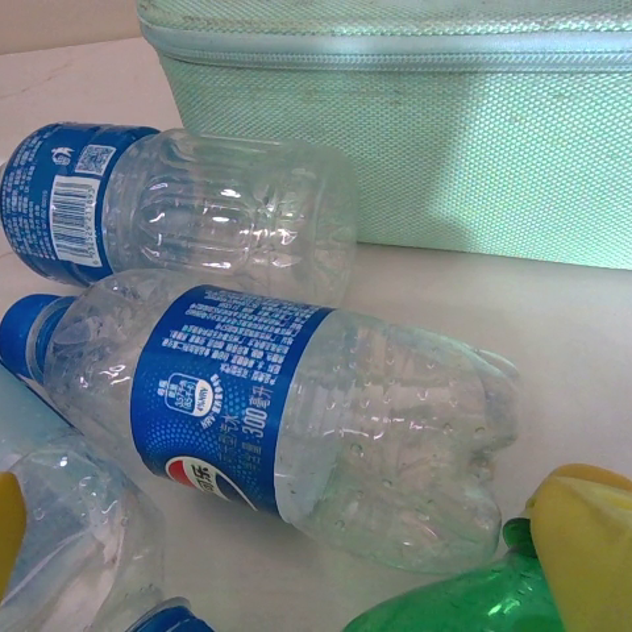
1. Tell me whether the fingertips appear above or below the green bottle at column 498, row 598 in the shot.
above
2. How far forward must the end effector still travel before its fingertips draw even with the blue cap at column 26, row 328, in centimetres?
7.1 cm
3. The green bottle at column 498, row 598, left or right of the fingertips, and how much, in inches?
1.7 in to the right
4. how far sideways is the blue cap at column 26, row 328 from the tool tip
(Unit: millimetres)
77 mm to the left
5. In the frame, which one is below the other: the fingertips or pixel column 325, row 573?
pixel column 325, row 573
